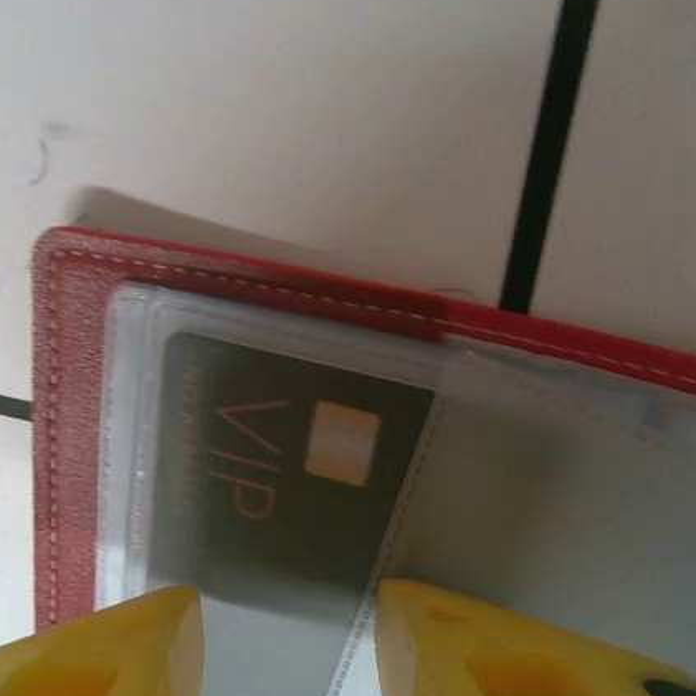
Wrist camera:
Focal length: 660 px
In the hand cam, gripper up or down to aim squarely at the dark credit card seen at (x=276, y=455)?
up
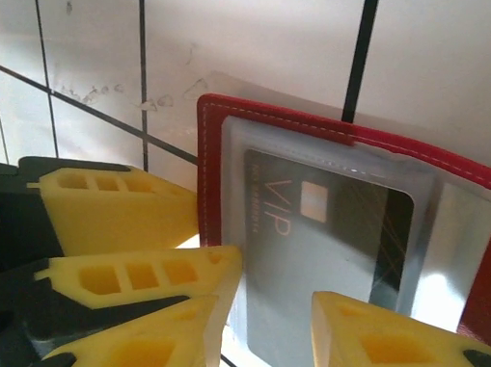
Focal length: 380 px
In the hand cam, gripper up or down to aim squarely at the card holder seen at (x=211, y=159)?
up
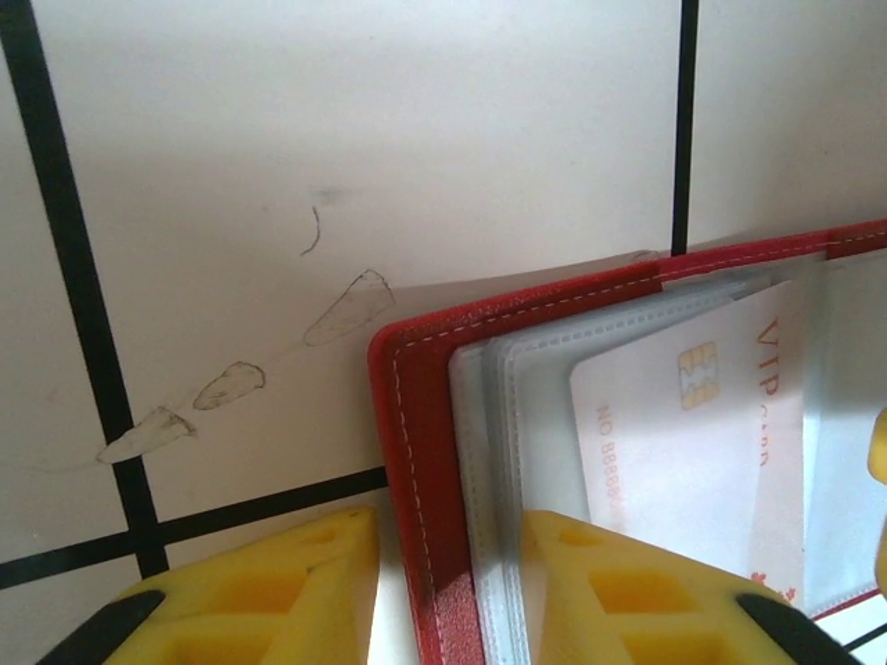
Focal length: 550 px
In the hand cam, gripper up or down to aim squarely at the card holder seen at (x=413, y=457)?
up
